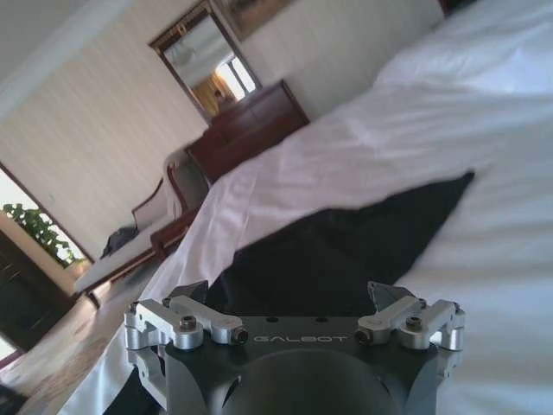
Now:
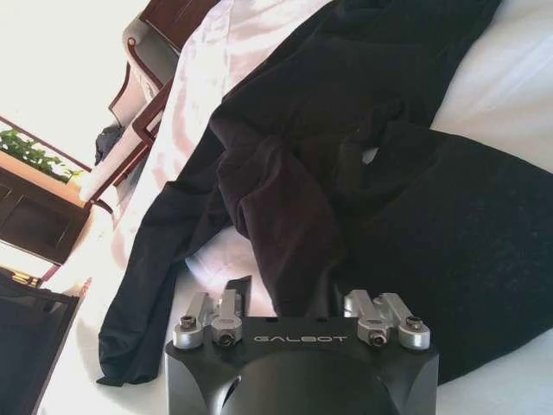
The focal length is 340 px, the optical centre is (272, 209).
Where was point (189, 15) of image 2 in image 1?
[225, 155]
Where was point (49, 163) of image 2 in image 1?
[57, 246]
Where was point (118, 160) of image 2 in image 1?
[124, 259]
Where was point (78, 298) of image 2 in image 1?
[26, 398]
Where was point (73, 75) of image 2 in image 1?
[111, 178]
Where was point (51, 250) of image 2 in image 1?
[22, 333]
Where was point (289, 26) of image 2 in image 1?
[296, 210]
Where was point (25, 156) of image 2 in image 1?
[38, 235]
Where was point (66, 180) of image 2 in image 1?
[66, 265]
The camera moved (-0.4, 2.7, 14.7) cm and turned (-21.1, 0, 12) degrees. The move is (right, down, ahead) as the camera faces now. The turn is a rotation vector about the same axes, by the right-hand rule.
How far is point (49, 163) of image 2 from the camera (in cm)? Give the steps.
Match in image 1: (57, 246)
Lens distortion: small
With the camera's turn undone = (57, 246) rotated by (21.1, 0, -12) degrees = (55, 165)
Parallax in x = 55 - 49 = 6 px, too small to triangulate
Depth ≈ 474.8 cm
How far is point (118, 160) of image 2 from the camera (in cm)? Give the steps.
Match in image 1: (124, 259)
Lens distortion: small
With the camera's turn undone = (124, 259) rotated by (21.1, 0, -12) degrees = (125, 163)
Parallax in x = 125 - 118 = 7 px, too small to triangulate
Depth ≈ 331.7 cm
